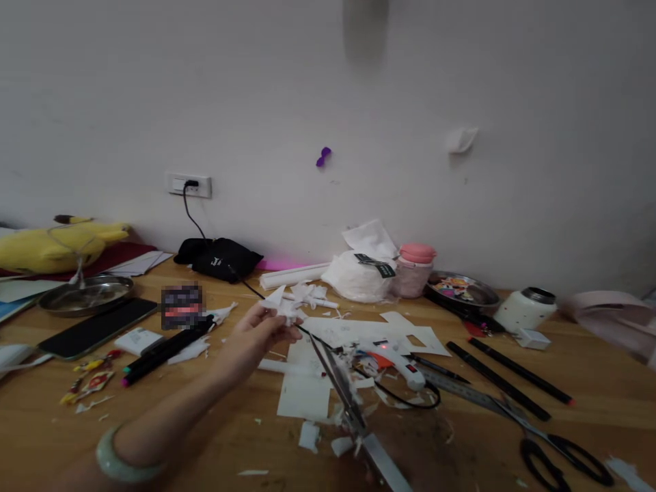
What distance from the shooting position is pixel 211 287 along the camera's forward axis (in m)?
0.509

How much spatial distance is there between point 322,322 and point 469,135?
0.598 metres

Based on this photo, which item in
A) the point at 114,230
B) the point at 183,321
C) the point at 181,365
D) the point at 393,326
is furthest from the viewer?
the point at 114,230

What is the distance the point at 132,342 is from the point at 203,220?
40.8 cm

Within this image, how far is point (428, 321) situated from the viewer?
506mm

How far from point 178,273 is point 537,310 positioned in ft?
2.712

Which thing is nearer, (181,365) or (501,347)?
(181,365)

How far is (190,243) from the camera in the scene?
53.6 cm

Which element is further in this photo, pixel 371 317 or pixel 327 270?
pixel 327 270

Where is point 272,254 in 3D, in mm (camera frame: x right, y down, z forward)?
(-168, 33, 638)

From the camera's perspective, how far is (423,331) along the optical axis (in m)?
0.465

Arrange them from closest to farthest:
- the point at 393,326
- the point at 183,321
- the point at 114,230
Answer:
the point at 183,321 < the point at 393,326 < the point at 114,230

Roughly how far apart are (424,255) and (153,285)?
652mm

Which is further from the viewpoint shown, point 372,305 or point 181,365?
point 372,305

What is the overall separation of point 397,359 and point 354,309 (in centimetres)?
16.3

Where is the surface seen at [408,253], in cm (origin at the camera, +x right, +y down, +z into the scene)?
(19.6, 2.4, 54.6)

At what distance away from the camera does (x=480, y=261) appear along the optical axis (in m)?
0.627

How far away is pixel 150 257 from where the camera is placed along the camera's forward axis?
598mm

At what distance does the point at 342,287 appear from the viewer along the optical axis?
533mm

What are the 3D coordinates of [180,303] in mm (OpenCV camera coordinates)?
(-327, 170, 460)

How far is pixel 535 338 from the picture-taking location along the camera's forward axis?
46.3cm

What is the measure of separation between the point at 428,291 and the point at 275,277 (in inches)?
16.59

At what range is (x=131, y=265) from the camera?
1.747 feet
